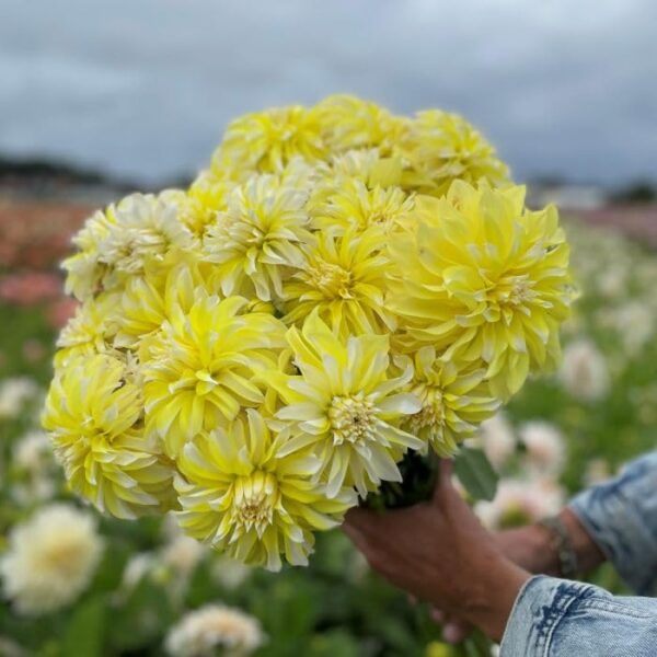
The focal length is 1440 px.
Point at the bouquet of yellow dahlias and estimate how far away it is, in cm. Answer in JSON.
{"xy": [301, 324], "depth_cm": 91.1}
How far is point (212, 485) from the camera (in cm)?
87.1
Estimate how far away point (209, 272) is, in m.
0.95
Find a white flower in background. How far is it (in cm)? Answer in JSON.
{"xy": [520, 503], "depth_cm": 180.8}
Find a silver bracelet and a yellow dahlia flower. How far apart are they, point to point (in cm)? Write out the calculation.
Silver bracelet: pixel (562, 546), depth ≈ 132.9 cm
Yellow dahlia flower: pixel (484, 281), depth ≈ 89.0 cm
Offset across the image ≈ 26.0 cm
Depth offset = 132.9 - 89.0 = 43.9 cm
Distance = sqrt(offset across the image^2 + depth offset^2) = sqrt(26.0^2 + 43.9^2) = 51.0 cm
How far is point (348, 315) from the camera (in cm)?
89.8
